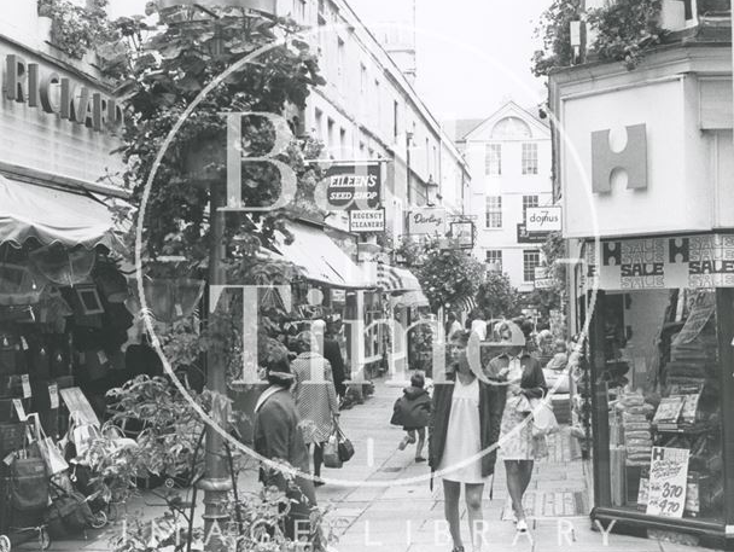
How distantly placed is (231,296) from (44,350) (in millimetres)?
5539

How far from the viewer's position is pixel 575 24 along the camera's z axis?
12758mm

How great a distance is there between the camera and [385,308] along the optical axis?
35219 millimetres

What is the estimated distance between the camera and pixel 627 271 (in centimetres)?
902

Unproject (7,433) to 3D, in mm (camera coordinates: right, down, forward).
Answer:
(-3211, 1403, 9133)

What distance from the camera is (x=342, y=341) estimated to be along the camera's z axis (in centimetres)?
2458

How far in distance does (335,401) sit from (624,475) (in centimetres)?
359

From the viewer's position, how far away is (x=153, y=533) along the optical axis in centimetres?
555

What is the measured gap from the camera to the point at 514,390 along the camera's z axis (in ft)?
32.3

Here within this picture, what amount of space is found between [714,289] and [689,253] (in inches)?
14.4

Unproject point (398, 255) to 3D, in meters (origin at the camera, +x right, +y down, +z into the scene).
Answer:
(1.06, -0.68, 34.00)

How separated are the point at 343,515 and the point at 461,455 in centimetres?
298

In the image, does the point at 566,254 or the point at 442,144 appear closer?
the point at 566,254

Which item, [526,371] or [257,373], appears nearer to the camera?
[257,373]

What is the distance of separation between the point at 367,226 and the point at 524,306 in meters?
33.5

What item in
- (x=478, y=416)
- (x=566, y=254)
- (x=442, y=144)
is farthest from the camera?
(x=442, y=144)

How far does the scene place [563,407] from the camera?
1711 centimetres

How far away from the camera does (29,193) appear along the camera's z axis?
9.91m

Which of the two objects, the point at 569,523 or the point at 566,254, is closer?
the point at 569,523

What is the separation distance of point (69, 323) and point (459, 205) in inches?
1927

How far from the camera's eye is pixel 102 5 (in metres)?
12.2

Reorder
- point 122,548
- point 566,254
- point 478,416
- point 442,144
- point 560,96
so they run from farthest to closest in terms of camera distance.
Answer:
point 442,144, point 566,254, point 560,96, point 478,416, point 122,548

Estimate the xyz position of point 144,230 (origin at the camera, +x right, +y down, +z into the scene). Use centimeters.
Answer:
(-122, -25, 559)
